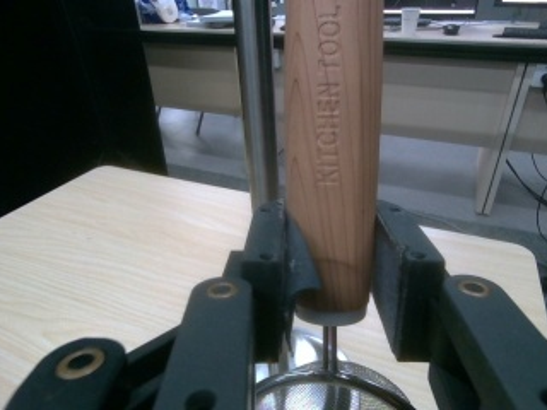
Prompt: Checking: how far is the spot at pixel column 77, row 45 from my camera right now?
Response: approximately 116.1 centimeters

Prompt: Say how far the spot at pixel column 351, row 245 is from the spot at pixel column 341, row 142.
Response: approximately 2.5 centimeters

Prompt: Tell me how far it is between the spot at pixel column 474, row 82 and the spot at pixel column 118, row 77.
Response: approximately 125.4 centimeters

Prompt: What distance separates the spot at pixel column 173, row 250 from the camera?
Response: approximately 51.7 centimeters

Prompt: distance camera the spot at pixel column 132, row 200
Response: approximately 62.9 centimeters

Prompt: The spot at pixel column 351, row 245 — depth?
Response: approximately 9.1 centimeters

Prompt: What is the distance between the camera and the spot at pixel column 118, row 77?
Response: approximately 123.7 centimeters

